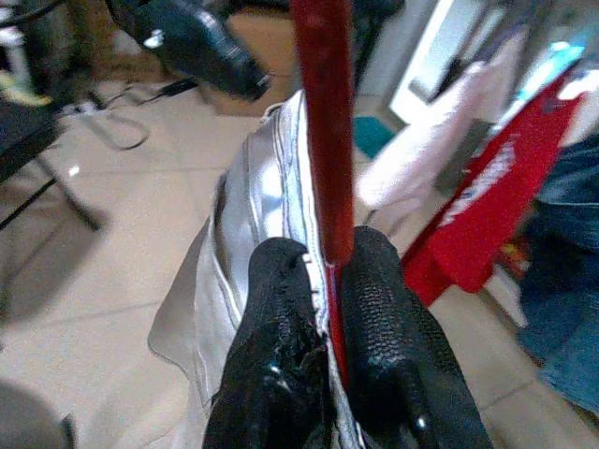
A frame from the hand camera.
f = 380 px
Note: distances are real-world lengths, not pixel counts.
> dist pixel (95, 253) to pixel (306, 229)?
Around 108.5 cm.
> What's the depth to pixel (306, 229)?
I'd say 9.3 cm.
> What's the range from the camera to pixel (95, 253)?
The depth is 101.9 cm.
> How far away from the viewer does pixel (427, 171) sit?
60.7 cm, roughly.
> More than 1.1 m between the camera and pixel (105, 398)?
no
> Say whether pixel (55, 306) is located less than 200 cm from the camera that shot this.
yes
